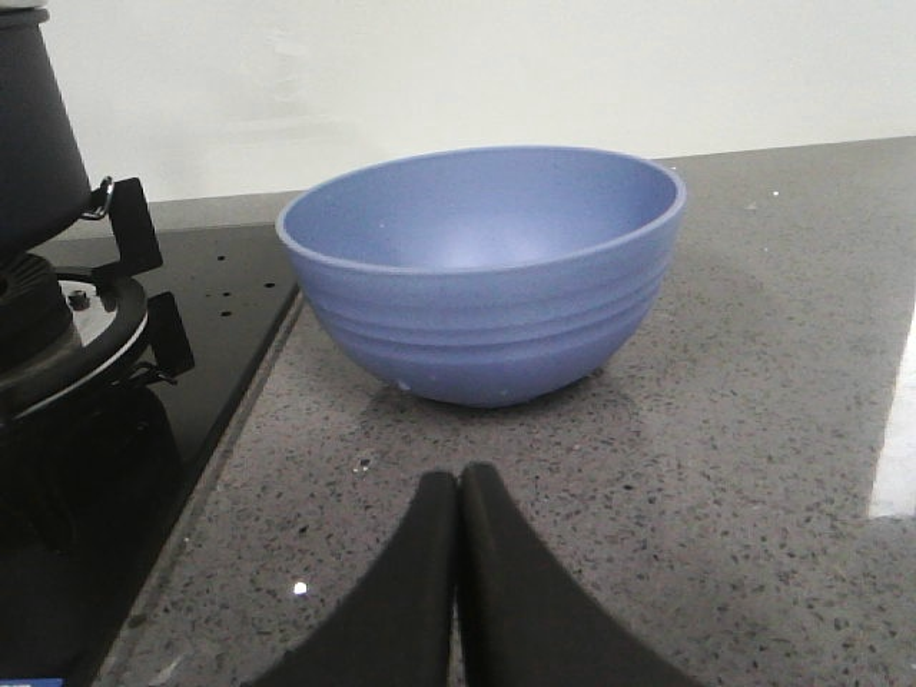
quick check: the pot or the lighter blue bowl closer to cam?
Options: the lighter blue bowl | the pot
the lighter blue bowl

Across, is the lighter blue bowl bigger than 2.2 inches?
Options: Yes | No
Yes

